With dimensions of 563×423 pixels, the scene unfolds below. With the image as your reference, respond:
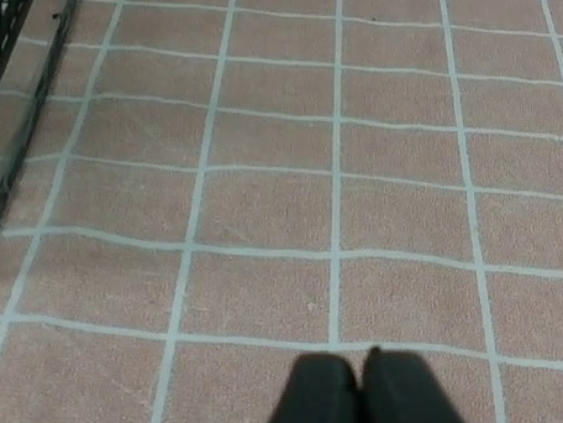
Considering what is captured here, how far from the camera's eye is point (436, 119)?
0.455m

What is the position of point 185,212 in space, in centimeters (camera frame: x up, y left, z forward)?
(0.0, 3.4, 39.8)

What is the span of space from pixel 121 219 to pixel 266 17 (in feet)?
0.513

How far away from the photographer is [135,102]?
0.449 meters

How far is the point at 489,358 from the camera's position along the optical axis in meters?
0.354

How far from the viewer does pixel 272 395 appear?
0.336m

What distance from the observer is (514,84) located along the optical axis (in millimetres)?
480

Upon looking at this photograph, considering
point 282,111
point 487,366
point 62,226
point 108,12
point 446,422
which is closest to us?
point 446,422

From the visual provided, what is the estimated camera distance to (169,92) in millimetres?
457

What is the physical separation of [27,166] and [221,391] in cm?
12.7

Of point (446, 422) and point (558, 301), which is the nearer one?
point (446, 422)

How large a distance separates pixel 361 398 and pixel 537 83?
0.400 meters

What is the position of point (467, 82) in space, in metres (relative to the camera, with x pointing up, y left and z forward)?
(0.056, -0.080, 0.479)

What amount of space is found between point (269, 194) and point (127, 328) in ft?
0.271

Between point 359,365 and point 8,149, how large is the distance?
159 millimetres

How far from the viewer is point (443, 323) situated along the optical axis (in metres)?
0.364

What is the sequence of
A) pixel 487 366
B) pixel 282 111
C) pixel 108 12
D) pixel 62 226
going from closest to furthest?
pixel 487 366 < pixel 62 226 < pixel 282 111 < pixel 108 12

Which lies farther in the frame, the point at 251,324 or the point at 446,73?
the point at 446,73

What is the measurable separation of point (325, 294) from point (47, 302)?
8.9 cm

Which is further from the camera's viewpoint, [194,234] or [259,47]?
[259,47]

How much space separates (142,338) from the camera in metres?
0.351

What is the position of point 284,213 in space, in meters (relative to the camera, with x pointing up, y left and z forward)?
(-0.001, -0.001, 0.402)

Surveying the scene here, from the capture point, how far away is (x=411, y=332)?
0.360 metres
